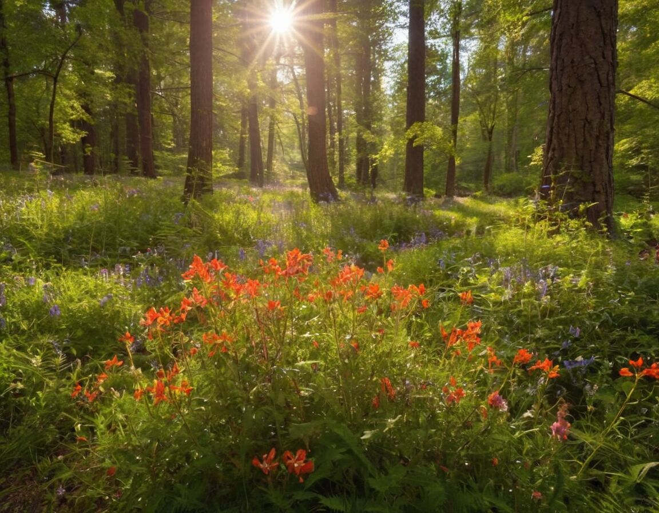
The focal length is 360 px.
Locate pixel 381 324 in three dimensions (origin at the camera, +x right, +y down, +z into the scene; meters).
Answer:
(0.27, 0.35, 1.83)

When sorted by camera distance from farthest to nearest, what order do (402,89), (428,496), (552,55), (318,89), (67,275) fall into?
1. (402,89)
2. (318,89)
3. (552,55)
4. (67,275)
5. (428,496)

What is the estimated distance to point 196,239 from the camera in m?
4.55

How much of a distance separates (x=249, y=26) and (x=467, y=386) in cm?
2019

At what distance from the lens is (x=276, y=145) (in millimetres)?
63781

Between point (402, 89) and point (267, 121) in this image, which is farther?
point (267, 121)

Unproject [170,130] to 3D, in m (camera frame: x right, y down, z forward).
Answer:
(-12.43, -9.83, 28.05)

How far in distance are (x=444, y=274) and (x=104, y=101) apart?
23022 millimetres

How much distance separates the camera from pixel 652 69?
11.0m

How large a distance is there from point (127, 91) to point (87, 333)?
43.8 ft

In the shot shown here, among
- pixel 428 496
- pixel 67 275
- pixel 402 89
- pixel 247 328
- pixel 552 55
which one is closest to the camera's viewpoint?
pixel 428 496

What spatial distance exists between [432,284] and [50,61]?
48.9ft

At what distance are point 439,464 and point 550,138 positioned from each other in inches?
181

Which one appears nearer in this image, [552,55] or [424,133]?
[552,55]

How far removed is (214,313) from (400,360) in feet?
2.92

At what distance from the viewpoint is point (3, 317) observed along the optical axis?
7.43 ft

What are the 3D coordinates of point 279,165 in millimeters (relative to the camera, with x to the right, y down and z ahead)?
(-6180, -11195, 44219)

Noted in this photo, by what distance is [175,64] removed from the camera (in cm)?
1505

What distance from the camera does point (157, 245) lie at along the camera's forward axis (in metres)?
4.43

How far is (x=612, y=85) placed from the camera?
4164 millimetres

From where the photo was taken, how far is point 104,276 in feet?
9.83

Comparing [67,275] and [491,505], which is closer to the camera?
[491,505]

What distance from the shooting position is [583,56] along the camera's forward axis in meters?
4.12
